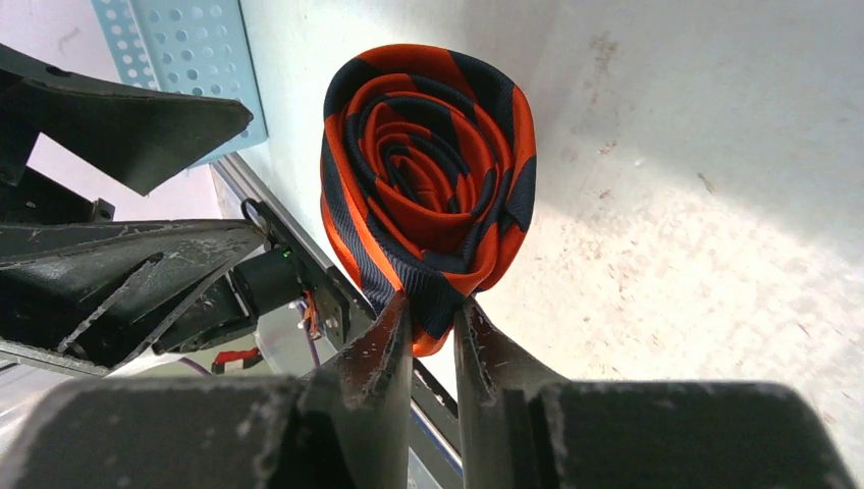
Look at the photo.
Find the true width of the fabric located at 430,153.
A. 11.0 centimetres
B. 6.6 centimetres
B.
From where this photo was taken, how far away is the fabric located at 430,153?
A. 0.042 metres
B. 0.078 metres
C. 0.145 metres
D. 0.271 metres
C.
